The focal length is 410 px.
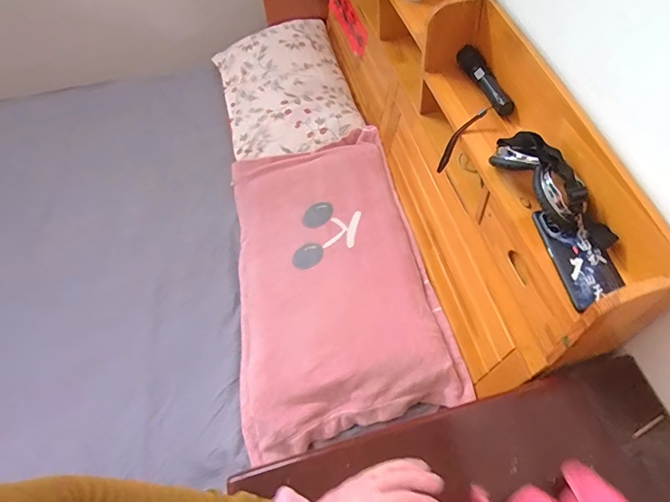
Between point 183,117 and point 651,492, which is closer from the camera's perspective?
point 651,492

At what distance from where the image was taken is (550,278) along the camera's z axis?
1.777 ft

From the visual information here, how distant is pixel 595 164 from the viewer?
0.54 metres

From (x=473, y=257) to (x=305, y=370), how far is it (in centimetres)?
40.2

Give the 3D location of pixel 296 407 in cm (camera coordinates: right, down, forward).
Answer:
(-7.2, 30.6, 82.1)

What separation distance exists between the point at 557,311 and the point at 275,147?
947 millimetres

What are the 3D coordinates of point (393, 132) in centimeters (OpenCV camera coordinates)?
(16.6, -33.0, 113.4)

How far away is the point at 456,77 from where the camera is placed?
2.610 feet

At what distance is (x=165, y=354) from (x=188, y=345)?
0.06 meters

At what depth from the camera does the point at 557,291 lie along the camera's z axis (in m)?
0.53

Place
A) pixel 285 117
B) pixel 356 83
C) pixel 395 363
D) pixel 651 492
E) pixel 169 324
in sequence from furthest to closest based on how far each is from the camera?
pixel 356 83 → pixel 285 117 → pixel 169 324 → pixel 395 363 → pixel 651 492

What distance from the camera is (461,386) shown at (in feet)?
2.65

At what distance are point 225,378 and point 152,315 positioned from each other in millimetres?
329

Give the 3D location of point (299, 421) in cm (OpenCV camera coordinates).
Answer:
(-6.5, 32.9, 80.8)

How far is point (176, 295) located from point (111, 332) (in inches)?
7.27

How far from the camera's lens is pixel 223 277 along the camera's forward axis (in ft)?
3.69

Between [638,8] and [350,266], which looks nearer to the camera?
[350,266]

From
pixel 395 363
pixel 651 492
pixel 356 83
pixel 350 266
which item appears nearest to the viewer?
pixel 651 492

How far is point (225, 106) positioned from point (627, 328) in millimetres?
1404

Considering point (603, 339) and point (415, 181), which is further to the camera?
point (415, 181)

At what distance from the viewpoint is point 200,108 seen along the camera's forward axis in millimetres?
1515

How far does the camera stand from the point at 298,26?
1518mm

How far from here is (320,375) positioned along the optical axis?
0.83 metres
